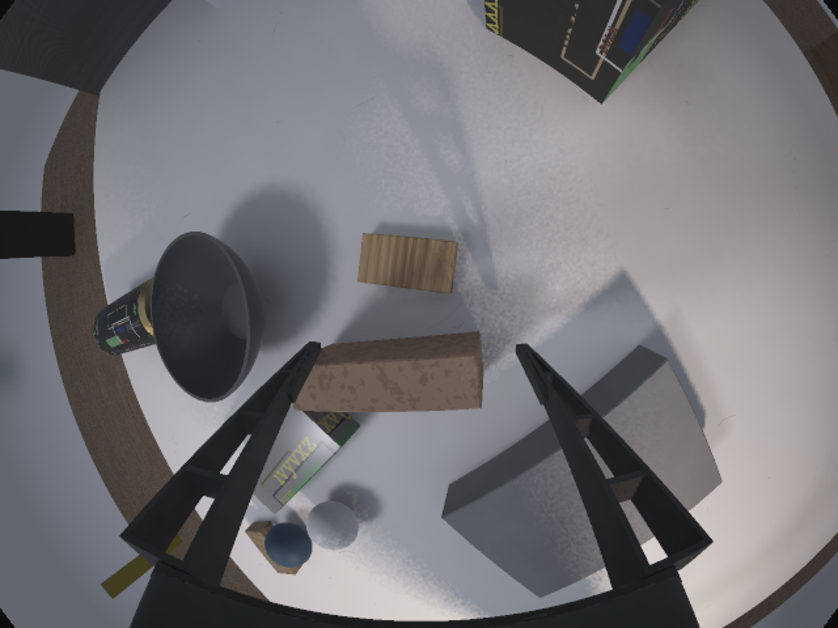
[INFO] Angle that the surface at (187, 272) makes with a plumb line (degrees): 32
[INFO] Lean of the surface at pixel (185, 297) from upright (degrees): 34
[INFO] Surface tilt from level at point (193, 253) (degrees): 62
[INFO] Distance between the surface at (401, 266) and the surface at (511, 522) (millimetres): 159
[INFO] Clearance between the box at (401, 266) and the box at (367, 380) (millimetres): 23
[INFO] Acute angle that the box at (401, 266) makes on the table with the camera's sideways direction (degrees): 7
